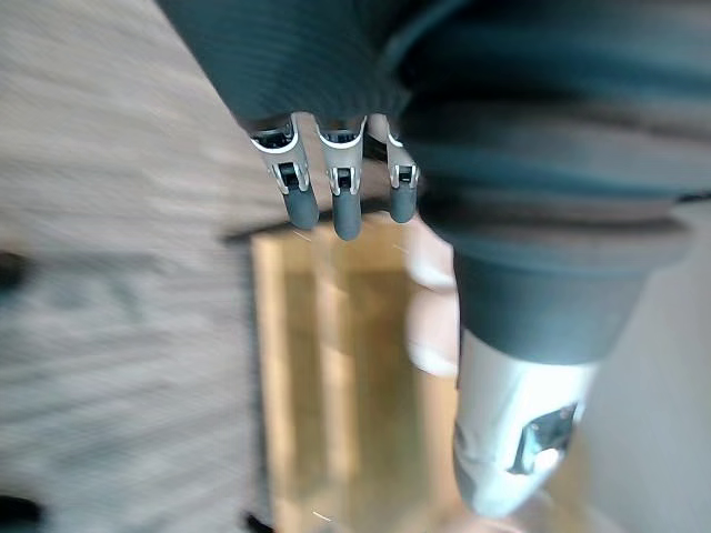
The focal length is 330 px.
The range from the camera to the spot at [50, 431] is 47.2 cm.
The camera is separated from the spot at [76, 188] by 49.7 cm.
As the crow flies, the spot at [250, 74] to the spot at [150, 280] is 61.3 cm.
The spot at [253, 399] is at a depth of 71.5 cm.
